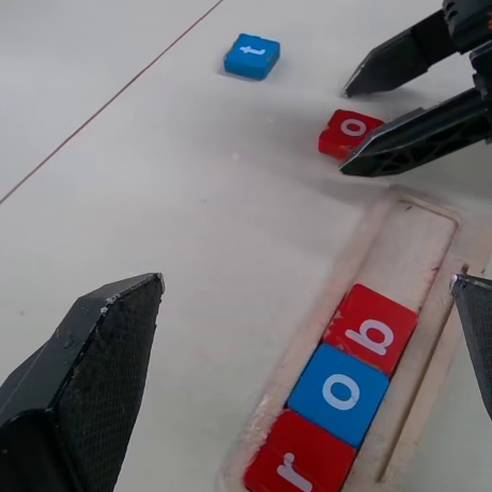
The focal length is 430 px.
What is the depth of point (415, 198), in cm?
22.1
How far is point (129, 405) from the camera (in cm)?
8.0
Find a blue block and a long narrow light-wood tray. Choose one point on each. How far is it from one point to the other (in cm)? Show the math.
Blue block: at (339, 390), depth ≈ 16.5 cm
Long narrow light-wood tray: at (409, 246), depth ≈ 20.7 cm
Gap across the image ≈ 7.1 cm
Depth gap = 20.7 - 16.5 = 4.2 cm
Total distance = √(gap across the image² + depth gap²) = √(7.1² + 4.2²) = 8.2 cm
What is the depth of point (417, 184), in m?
0.228
